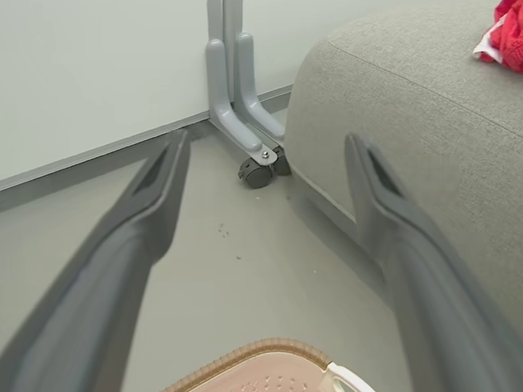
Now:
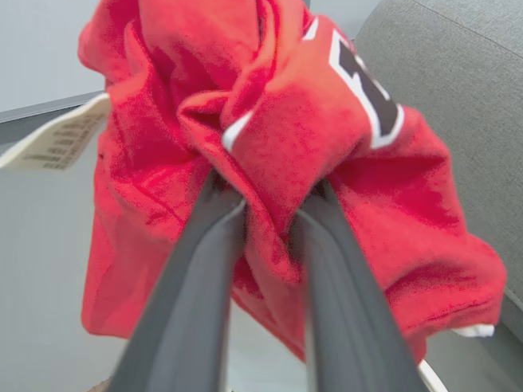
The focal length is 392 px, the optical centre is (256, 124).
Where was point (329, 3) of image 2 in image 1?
[272, 51]
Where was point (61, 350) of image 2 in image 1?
out of view
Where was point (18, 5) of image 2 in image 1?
out of view
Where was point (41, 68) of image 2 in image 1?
out of view
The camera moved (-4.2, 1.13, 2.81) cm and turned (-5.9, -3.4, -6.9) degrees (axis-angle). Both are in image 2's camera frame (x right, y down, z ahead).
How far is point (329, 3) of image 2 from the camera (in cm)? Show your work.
Same point in image 1: (272, 51)
Lens distortion: small
With the camera's turn undone = (272, 51) rotated by (5.9, 3.4, 6.9) degrees = (307, 12)
Shift in x = 307 − 329 = -22 px
Pixels from centre = 307 − 256 = 51 px
Depth = (focal length × move right − pixels from centre × move ahead) ÷ shift = (392 × (-4.2) − 51 × 2.81) ÷ (-22) = (-1646.4 − 143.31) ÷ (-22) = -1789.71 ÷ (-22) = 81.4 cm
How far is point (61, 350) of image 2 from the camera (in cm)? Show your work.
Same point in image 1: out of view, so can't triangulate
Depth by eye ≈ 43.8 cm
